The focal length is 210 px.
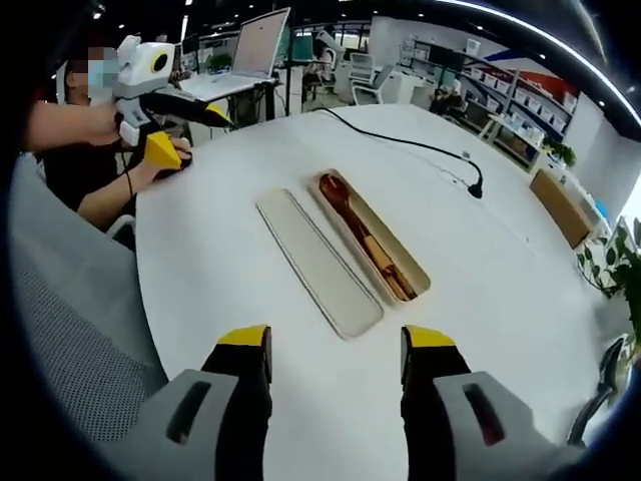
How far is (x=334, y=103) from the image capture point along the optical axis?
296.5cm

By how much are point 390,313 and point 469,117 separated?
222.92 inches

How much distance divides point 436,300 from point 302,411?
191 mm

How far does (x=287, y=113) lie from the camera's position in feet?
5.803

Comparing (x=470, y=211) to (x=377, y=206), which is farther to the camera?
(x=470, y=211)

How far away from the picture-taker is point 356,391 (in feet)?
0.510

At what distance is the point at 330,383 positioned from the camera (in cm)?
16.0

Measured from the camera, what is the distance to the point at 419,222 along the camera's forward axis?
308 mm

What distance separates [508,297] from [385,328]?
0.701 feet

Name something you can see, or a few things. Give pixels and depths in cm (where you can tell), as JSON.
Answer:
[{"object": "long tan case", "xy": [377, 233], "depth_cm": 26.5}, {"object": "big white round table", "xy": [520, 300]}]

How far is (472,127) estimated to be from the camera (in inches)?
149.89

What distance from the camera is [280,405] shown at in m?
0.140

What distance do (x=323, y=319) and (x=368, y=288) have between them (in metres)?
0.062

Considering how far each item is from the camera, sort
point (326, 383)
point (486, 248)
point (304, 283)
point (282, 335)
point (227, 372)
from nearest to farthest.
point (227, 372), point (326, 383), point (282, 335), point (304, 283), point (486, 248)

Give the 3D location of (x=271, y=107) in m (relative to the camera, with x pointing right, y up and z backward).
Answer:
(-0.233, 0.487, -0.694)

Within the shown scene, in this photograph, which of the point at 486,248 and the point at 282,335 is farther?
the point at 486,248

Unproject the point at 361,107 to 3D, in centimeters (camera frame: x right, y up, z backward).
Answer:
(11.0, 47.7, -69.9)

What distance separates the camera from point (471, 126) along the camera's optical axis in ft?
12.497
